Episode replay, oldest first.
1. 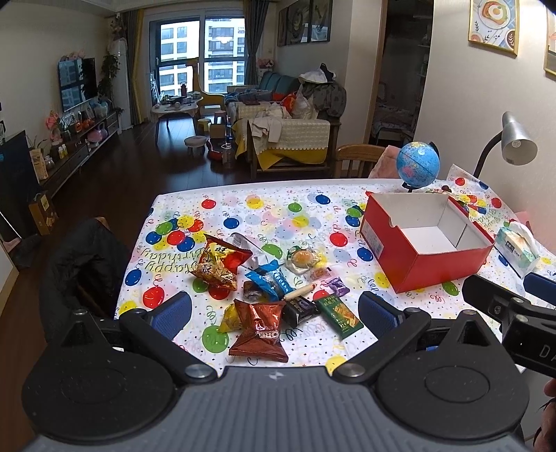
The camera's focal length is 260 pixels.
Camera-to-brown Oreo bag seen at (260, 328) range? Somewhere near 0.349 m.
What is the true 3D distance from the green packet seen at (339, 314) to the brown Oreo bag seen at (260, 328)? Straight line: 0.148 m.
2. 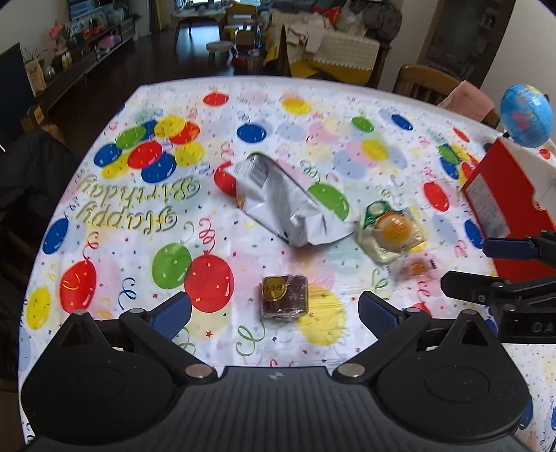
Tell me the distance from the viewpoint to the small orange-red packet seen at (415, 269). 0.229 m.
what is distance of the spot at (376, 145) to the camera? 0.346 m from the camera.
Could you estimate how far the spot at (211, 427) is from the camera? I'd estimate 0.040 m.
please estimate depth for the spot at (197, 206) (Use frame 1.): Looks like 0.696 m.
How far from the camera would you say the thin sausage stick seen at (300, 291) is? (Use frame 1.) Its depth is about 0.457 m.
